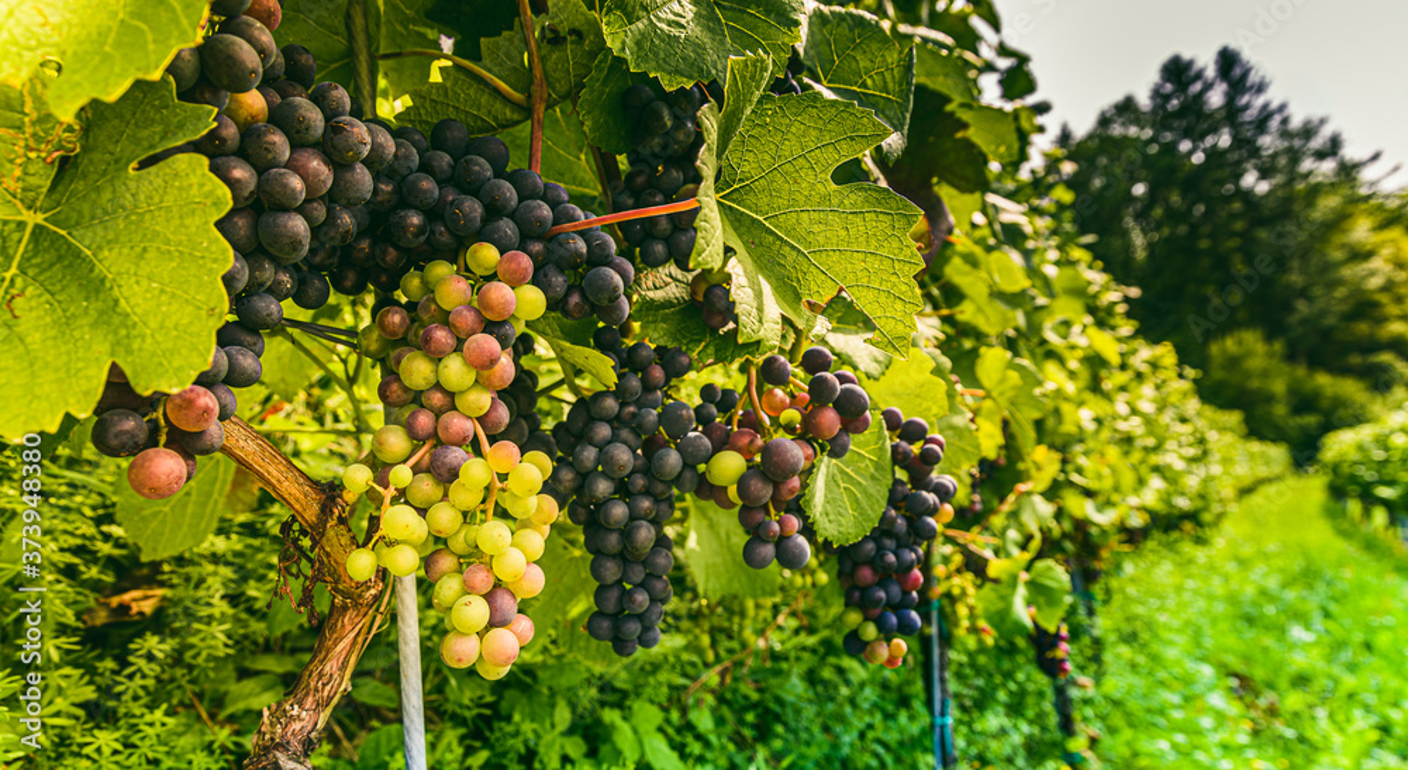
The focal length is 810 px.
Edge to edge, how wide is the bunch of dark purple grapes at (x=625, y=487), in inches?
Approx. 3.0 in

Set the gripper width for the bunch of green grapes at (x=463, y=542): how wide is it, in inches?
Approx. 3.5 in

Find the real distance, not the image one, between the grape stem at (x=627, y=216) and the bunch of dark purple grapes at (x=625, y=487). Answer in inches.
Approx. 5.6 in

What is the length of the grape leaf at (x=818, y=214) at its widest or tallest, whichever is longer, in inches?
Approx. 5.3 in

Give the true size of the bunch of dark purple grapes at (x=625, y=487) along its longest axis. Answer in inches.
Approx. 6.7 in

